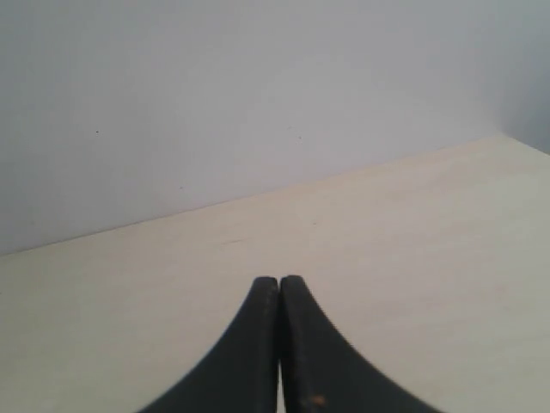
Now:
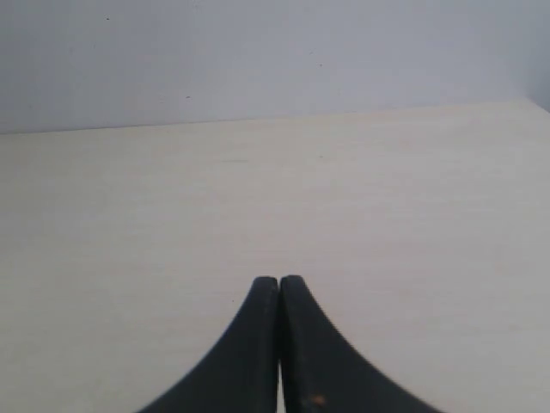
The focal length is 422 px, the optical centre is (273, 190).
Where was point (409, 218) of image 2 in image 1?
[408, 271]
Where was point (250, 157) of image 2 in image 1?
[247, 234]
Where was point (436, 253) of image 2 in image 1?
[440, 303]
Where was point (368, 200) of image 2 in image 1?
[366, 260]
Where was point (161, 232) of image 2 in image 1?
[169, 327]
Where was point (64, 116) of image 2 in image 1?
[67, 225]
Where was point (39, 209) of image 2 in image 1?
[49, 323]
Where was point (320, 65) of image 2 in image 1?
[300, 137]
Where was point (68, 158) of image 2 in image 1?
[73, 266]
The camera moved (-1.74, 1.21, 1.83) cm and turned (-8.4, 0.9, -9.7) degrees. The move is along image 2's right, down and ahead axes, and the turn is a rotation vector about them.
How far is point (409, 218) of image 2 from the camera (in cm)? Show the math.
Same point in image 1: (408, 271)
Lens distortion: small
Corrected for the turn = (408, 271) rotated by (8.4, -0.9, 9.7) degrees = (388, 229)
Shift in x = 388 - 409 = -21 px
Pixels from centre = 388 - 273 = 115 px
Depth = (focal length * move right - pixels from centre * move ahead) / shift = (422 * (-1.74) - 115 * 1.83) / (-21) = (-734.28 - 210.45) / (-21) = -944.73 / (-21) = 45.0 cm
